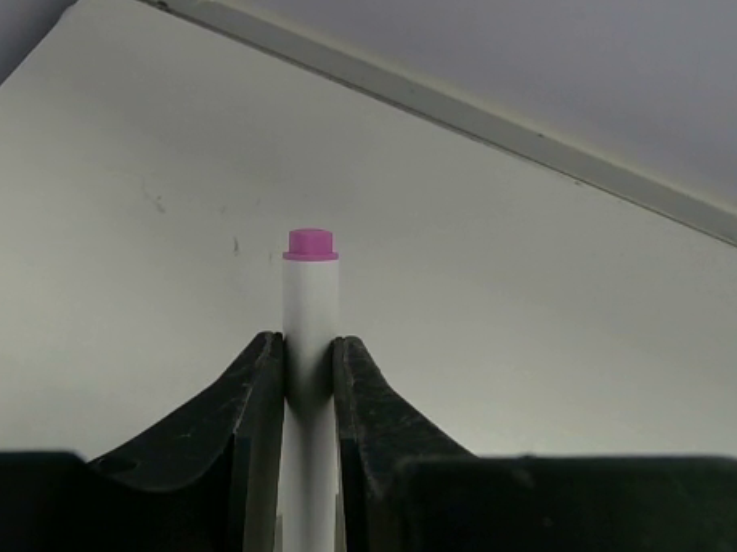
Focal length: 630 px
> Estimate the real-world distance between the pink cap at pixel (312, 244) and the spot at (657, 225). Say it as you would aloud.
thirteen inches
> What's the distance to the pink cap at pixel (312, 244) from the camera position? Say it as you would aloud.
five inches
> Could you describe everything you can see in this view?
Two dark gripper fingers are closed around a slim white cylinder with a pink end. Behind it is a pale, mostly bare surface with a few small dark smudges. A raised edge or strip runs diagonally across the upper right, with a greyish area beyond it.
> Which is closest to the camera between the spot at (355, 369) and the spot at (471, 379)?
the spot at (355, 369)
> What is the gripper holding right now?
A white marker-like object with a pink end
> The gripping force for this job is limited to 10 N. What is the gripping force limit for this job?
The gripping force limit is 10 N.
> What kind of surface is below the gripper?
A plain, pale surface with a few marks
